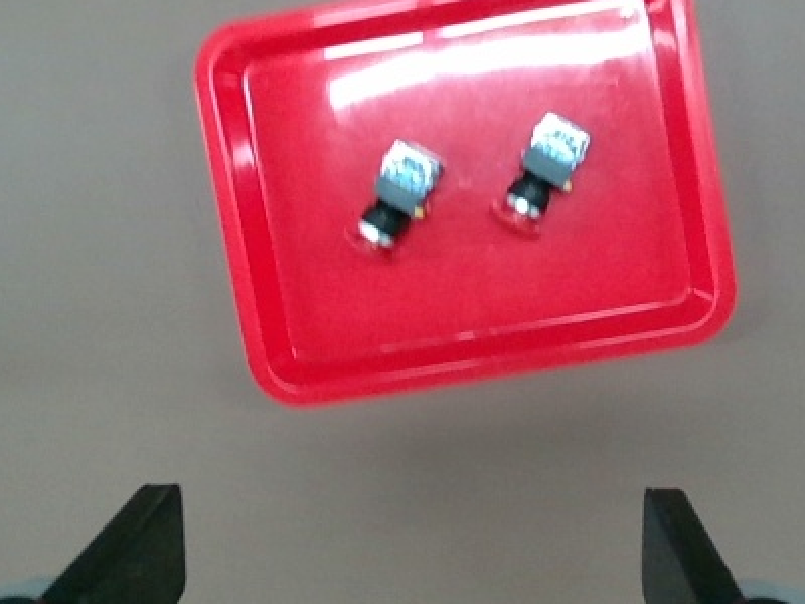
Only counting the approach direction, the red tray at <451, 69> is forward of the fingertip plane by 386 millimeters.
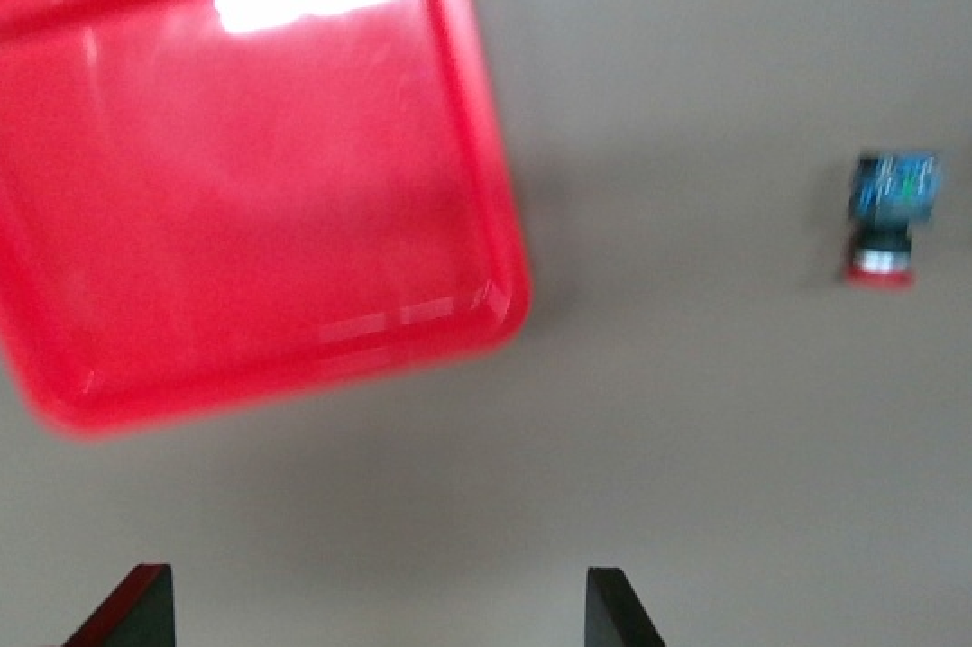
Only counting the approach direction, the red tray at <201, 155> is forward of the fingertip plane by 271 millimeters.
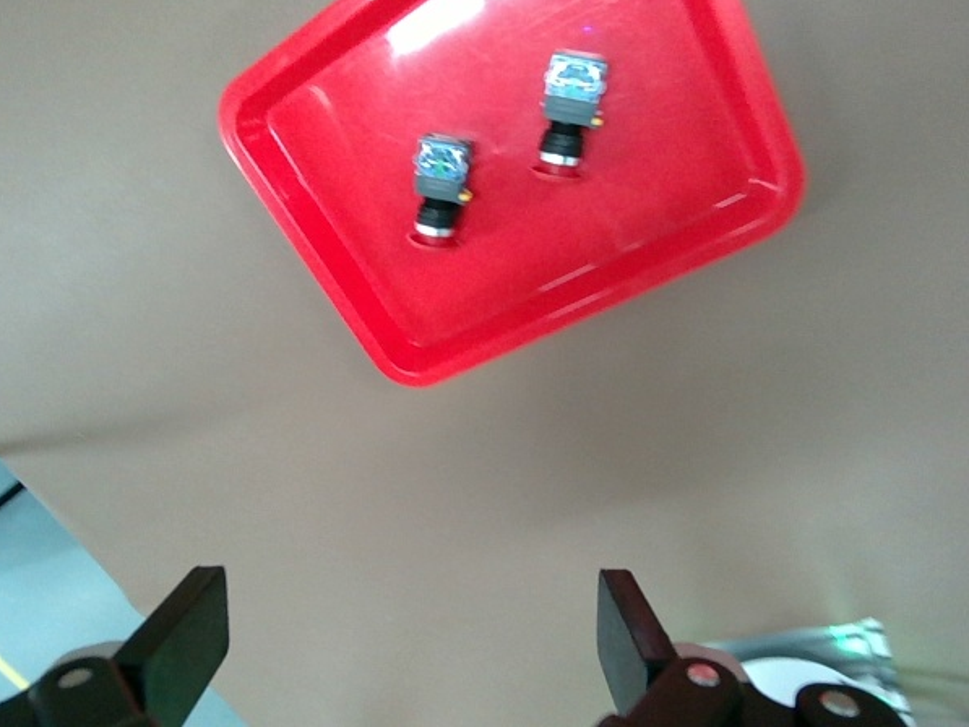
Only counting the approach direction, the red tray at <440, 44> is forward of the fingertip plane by 273 millimeters.
